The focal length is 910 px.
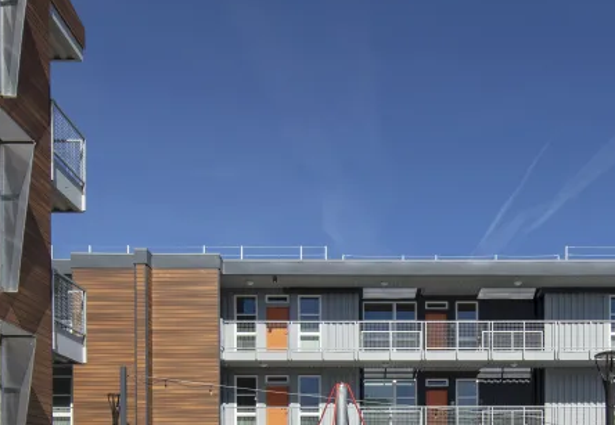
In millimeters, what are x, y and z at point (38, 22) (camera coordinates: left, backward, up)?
(5290, -19893, 3730)

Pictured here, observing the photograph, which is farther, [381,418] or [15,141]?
[381,418]

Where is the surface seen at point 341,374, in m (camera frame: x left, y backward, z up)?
(-1.20, -32.15, -5.76)

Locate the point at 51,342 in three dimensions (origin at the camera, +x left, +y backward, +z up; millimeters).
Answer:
(5200, -19643, -2739)

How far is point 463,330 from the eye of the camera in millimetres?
31764

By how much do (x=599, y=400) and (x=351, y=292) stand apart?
9.69m

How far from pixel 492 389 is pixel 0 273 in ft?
66.3

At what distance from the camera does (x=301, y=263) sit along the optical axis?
3150 centimetres

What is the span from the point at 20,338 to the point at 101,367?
1469cm

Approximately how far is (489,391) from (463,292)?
3.77m

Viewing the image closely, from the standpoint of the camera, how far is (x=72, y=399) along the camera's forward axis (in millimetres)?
31320

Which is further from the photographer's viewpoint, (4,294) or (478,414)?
(478,414)

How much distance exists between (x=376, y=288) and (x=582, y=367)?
7878mm

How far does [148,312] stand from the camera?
104 feet

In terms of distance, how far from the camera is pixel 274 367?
1267 inches

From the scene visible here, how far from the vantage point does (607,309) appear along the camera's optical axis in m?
31.2

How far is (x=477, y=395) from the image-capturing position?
106ft

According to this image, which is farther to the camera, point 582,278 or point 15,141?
point 582,278

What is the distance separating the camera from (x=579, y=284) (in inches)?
1221

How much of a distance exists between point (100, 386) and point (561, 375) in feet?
51.7

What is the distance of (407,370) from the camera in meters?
32.3
